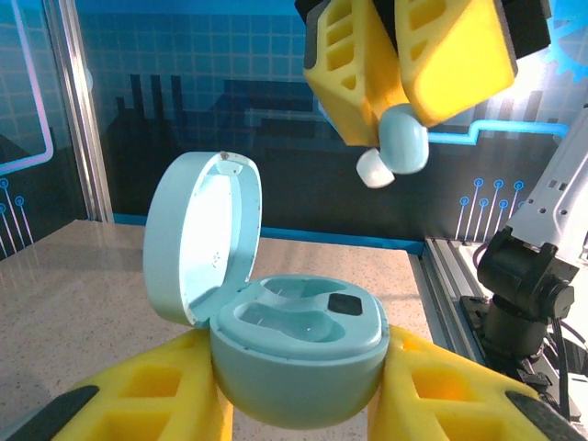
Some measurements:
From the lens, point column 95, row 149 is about 759 mm away.
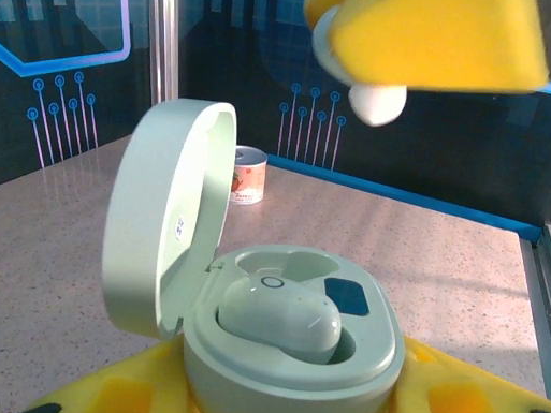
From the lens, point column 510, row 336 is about 426 mm away.
